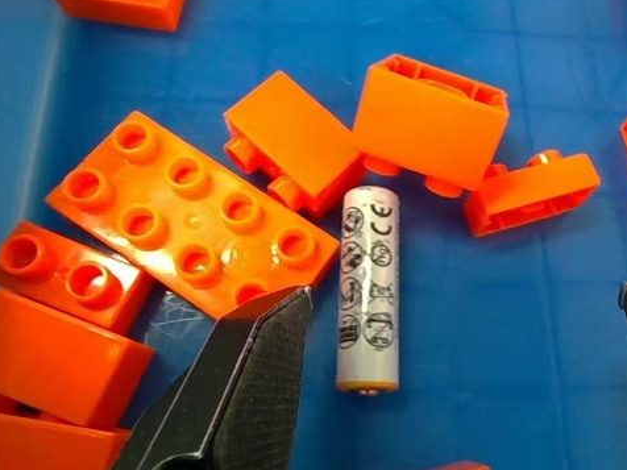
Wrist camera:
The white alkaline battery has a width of 1.4 cm.
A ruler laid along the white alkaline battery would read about 4.8 cm.
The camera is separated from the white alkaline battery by 11.9 cm.
